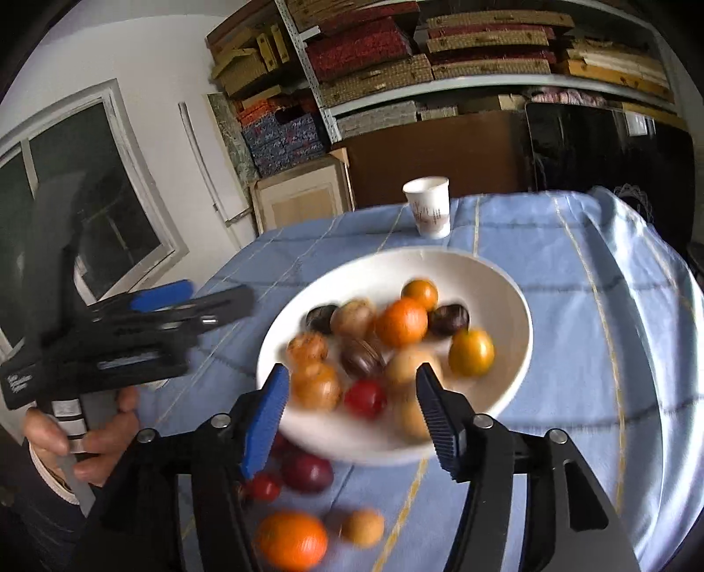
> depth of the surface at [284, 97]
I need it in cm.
134.0
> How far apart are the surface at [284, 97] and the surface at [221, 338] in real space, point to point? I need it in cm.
168.1
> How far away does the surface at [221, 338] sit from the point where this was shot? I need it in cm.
37.1
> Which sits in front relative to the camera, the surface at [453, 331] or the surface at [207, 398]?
surface at [453, 331]
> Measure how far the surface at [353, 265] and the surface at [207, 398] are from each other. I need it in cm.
24.9
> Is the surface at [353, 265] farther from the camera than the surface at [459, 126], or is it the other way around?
surface at [459, 126]
